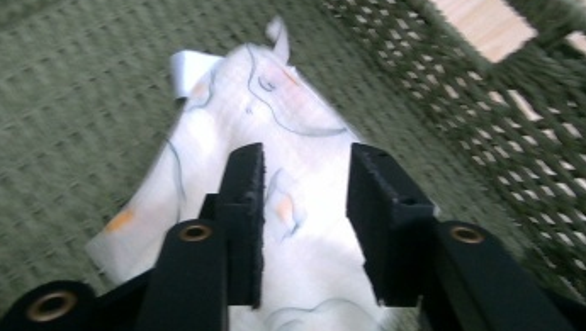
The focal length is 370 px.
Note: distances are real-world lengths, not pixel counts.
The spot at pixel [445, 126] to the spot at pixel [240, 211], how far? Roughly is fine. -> 180 millimeters
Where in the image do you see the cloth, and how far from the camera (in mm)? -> [255, 100], 196 millimeters
